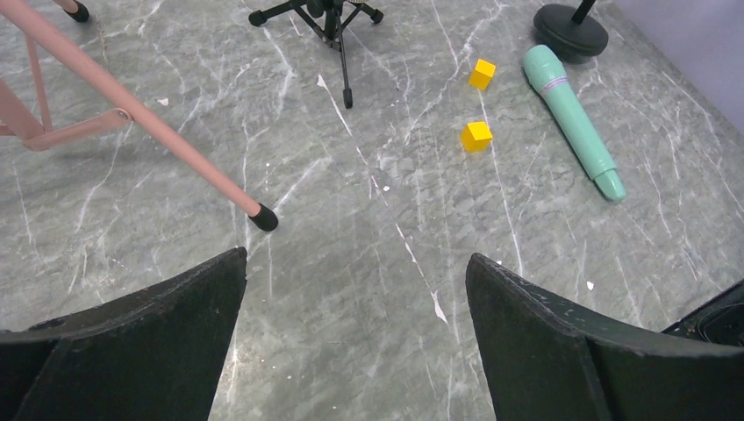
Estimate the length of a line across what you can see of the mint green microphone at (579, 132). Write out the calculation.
Real size: about 23.5 cm
Endpoints: (531, 48), (618, 200)
Size in the image = sqrt((618 - 531)^2 + (200 - 48)^2) = 175 px
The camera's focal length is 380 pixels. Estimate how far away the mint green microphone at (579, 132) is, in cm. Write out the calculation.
Depth = focal length * real size / size in the image = 380 * 23.5 / 175 = 51.0 cm
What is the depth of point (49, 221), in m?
0.33
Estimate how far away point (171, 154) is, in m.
0.38
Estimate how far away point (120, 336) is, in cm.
7.4
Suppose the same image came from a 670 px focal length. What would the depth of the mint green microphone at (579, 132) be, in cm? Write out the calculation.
Depth = focal length * real size / size in the image = 670 * 23.5 / 175 = 90.0 cm
